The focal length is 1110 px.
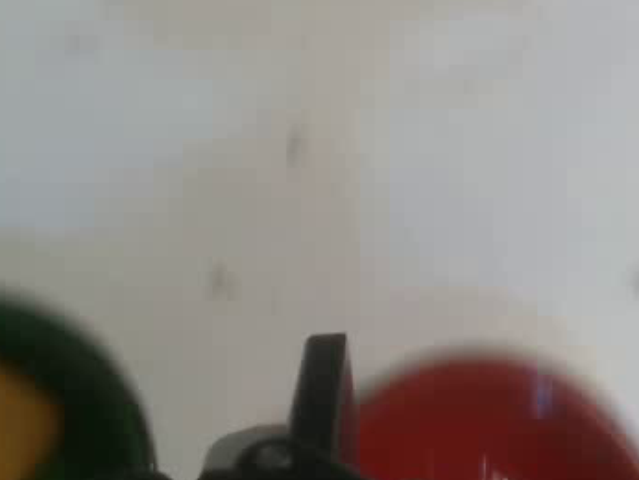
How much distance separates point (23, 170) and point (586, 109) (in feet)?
0.82

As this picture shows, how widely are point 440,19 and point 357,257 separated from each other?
0.389 ft

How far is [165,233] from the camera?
0.48 metres

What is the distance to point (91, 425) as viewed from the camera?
459 millimetres

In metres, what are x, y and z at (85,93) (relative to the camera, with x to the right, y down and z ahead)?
(-0.101, -0.064, 0.489)

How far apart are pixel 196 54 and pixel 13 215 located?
4.08 inches

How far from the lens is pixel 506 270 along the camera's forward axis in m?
0.49

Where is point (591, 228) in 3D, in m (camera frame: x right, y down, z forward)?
(0.123, -0.005, 0.499)

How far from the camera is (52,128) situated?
19.13 inches

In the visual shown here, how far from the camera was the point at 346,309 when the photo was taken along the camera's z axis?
0.48 metres

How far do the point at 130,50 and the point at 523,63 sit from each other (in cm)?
17.8

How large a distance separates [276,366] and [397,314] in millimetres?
56

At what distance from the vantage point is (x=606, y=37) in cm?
51.5

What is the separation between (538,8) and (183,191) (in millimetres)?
185

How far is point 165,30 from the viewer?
49.6 cm

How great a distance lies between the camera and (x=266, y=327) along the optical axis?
0.48 m

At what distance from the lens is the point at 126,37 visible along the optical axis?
19.46 inches

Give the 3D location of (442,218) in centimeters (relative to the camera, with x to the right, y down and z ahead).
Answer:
(5.4, -0.9, 49.3)
